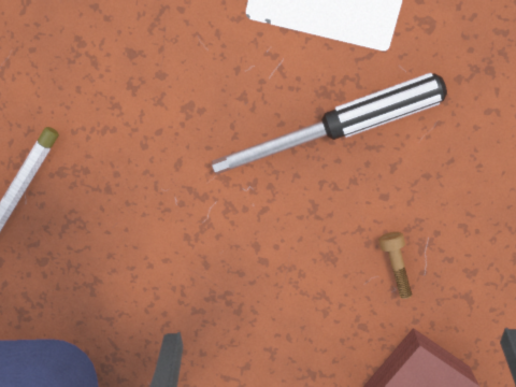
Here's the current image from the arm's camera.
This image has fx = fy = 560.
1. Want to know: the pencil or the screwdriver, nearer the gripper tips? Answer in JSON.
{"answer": "screwdriver"}
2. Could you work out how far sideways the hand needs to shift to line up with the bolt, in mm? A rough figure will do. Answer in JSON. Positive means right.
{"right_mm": 63}
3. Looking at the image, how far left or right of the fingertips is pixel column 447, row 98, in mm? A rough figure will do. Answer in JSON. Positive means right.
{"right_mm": 89}
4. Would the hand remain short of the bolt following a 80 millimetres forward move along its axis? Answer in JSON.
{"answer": true}
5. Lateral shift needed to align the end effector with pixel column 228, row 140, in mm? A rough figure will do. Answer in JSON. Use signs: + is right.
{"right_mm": -42}
